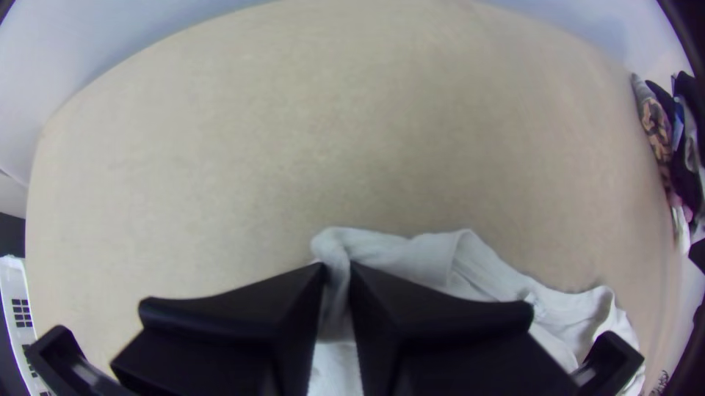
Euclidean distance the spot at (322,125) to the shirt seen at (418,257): 9.1 centimetres
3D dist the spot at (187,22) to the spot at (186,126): 15.0 centimetres
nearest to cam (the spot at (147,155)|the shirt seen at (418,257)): the shirt seen at (418,257)
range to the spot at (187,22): 18.1 centimetres
